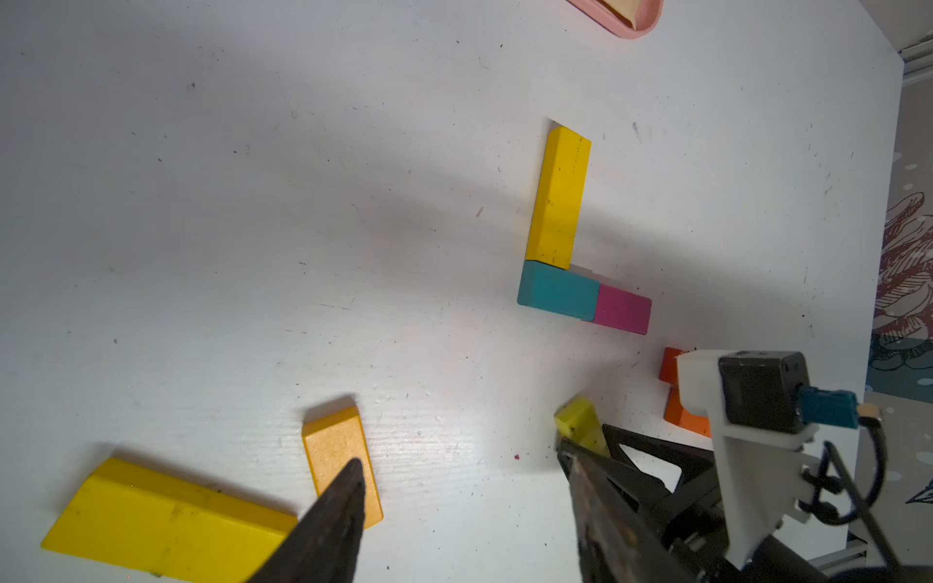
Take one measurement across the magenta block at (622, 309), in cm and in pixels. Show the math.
Physical size ≈ 2.9 cm
Endpoints: (618, 329), (627, 291)
Size in the image = √((627 − 618)² + (329 − 291)²) = 39 px
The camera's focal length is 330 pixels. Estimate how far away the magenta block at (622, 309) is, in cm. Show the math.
Depth = focal length × physical size / size in the image = 330 × 2.9 / 39 = 24.5 cm
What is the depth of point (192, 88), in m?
0.155
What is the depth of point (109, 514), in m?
0.139
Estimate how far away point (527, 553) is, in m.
0.241
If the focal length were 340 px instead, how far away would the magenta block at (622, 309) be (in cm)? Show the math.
Depth = focal length × physical size / size in the image = 340 × 2.9 / 39 = 25.3 cm
